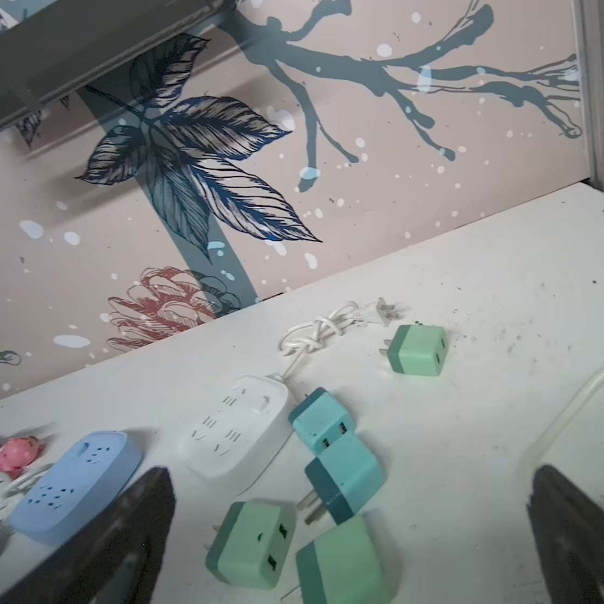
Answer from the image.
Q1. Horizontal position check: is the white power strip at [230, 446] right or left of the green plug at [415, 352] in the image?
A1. left

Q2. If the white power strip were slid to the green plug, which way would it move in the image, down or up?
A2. up

